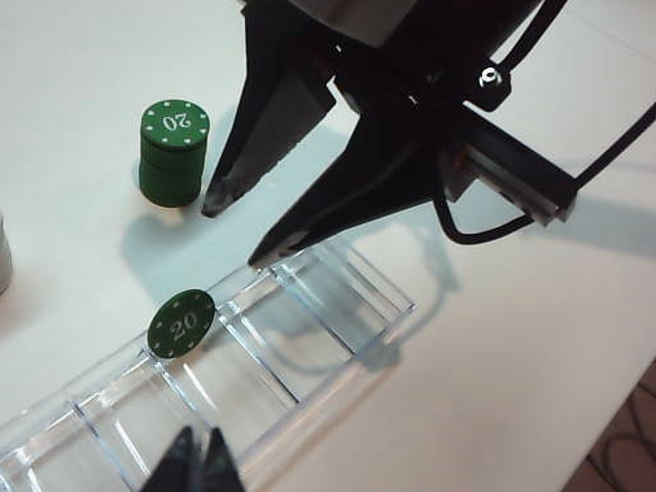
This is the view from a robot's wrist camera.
What advance is still needed to bring the fingertips level with the chip at [180, 325]? Roughly is fine.
~6 inches
gripper to the chip at [180, 325]: go left or go right?
left
